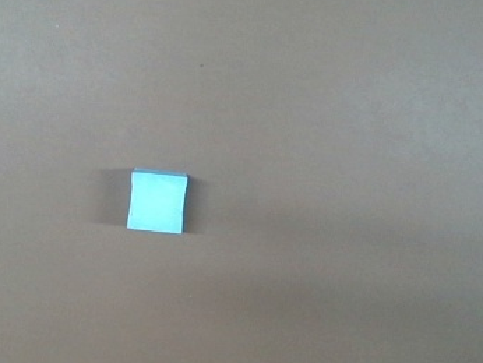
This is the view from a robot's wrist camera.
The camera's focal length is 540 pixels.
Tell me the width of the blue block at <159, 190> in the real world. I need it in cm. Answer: 5.5 cm
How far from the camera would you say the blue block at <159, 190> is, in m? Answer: 0.578 m
